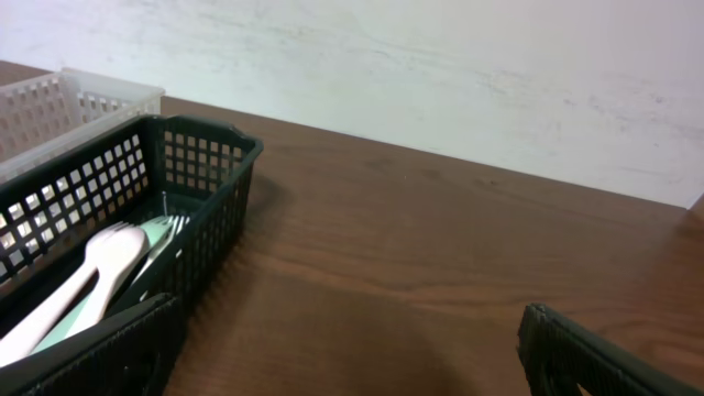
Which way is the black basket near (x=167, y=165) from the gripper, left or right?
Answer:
Left.
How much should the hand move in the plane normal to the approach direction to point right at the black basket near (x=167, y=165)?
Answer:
Left 7.4 inches, then down 2.0 inches.
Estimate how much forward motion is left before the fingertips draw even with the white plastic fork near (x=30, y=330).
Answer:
3.8 inches.
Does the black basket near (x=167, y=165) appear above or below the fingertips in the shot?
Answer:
Above.
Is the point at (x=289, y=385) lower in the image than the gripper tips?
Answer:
Yes.
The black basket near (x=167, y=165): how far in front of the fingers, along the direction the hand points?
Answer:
10.7 inches.
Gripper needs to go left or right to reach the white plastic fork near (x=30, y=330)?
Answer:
Left.
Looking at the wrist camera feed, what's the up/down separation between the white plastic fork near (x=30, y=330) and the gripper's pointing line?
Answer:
Down 4.0 inches.
